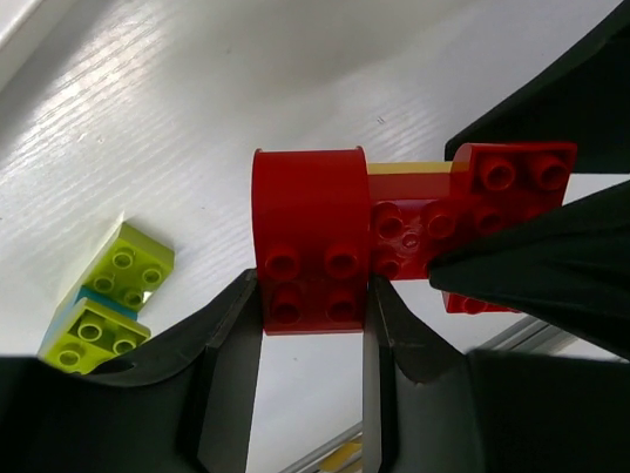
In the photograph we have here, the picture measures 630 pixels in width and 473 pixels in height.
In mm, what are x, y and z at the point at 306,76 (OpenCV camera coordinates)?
(-4, -80, 229)

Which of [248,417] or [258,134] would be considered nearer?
[248,417]

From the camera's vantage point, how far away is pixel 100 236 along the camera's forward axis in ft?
0.782

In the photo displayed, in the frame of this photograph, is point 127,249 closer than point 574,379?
No

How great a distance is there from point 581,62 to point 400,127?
120 mm

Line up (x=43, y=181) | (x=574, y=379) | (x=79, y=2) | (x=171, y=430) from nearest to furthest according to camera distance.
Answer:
(x=574, y=379) → (x=171, y=430) → (x=79, y=2) → (x=43, y=181)

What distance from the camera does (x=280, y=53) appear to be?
221 mm

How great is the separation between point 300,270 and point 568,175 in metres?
0.084

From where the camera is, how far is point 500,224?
0.141 m

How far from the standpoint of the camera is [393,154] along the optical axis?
10.16 inches

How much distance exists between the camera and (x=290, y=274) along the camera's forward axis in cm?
12.8

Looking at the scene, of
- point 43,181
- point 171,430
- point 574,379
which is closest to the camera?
point 574,379

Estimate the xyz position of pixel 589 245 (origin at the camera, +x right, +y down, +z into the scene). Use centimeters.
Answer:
(6.4, 0.2, 10.6)

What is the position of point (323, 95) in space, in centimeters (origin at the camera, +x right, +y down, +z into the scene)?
(0.4, -7.2, 23.5)

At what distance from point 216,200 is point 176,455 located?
186 millimetres

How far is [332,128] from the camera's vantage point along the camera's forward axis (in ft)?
0.798

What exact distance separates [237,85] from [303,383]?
199mm

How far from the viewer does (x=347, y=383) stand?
0.326m

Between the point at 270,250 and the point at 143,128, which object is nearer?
the point at 270,250

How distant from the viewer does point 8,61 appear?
163 mm

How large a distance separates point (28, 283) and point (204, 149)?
11.5 cm

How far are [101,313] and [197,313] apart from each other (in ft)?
0.364

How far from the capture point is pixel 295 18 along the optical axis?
0.707 feet
